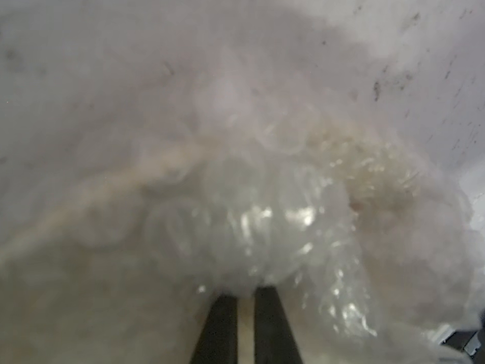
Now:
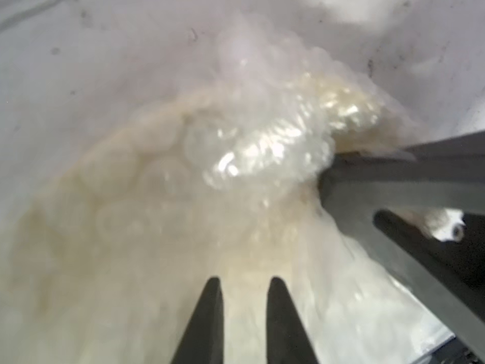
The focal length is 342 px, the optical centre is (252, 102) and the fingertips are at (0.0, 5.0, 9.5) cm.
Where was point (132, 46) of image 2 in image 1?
[84, 91]
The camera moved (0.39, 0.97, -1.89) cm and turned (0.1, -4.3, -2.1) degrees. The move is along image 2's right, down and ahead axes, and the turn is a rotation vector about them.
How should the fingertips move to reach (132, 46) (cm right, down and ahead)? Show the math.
In image 1: (84, 91)
Lens distortion: small
Corrected for the turn = (84, 91) rotated by (-0.1, 4.3, 2.1) degrees = (115, 86)
Shift in y = 86 - 46 = 40 px
Pixels from centre = 86 - 102 = -16 px
Depth = (focal length * move down - pixels from centre * move ahead) / shift = (342 * 0.97 - (-16) * (-1.89)) / 40 = (331.74 - 30.24) / 40 = 301.5 / 40 = 7.5 cm
Right of the camera = (x - centre x) * depth / focal length = (132 - 252) * 7.5 / 342 = -2.6 cm
Down from the camera = (y - centre y) * depth / focal length = (46 - 102) * 7.5 / 342 = -1.2 cm
From the fingertips = (right, down, depth) - fingertips = (-2.6, -1.2, 7.5) - (0.0, 5.0, 9.5) = (-2.6, -6.2, -2.0) cm
Between the fingers? no
